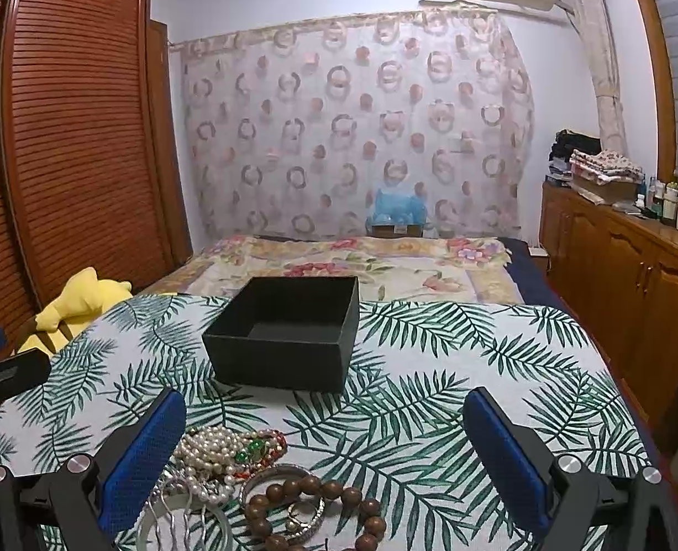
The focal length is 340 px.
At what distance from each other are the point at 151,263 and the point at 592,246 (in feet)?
6.77

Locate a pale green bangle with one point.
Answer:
(186, 542)

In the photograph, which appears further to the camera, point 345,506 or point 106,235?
point 106,235

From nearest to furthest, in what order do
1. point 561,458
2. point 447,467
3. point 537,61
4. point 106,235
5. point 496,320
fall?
1. point 561,458
2. point 447,467
3. point 496,320
4. point 106,235
5. point 537,61

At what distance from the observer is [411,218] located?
205.9 centimetres

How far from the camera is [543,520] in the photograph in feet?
0.16

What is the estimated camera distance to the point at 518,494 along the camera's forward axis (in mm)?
62

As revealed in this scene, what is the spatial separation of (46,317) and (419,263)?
4.077 ft

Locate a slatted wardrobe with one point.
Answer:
[24,146]

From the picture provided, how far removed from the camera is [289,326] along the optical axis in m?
0.39

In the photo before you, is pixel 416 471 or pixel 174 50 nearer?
pixel 416 471

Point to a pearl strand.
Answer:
(211,449)

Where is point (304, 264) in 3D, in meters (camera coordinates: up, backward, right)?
(0.043, -1.384, -0.139)

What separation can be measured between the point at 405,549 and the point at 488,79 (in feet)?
7.47

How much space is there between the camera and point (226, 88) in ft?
6.50

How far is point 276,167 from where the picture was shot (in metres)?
2.16

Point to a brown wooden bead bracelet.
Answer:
(317, 523)

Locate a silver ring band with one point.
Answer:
[271,473]

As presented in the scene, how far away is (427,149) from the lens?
6.552ft

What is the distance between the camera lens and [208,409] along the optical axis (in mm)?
276

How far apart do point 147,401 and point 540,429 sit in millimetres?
362

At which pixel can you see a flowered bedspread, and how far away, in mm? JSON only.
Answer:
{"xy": [354, 261], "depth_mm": 1365}

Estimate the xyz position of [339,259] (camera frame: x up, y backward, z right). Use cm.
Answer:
(6.6, -140.3, 0.0)
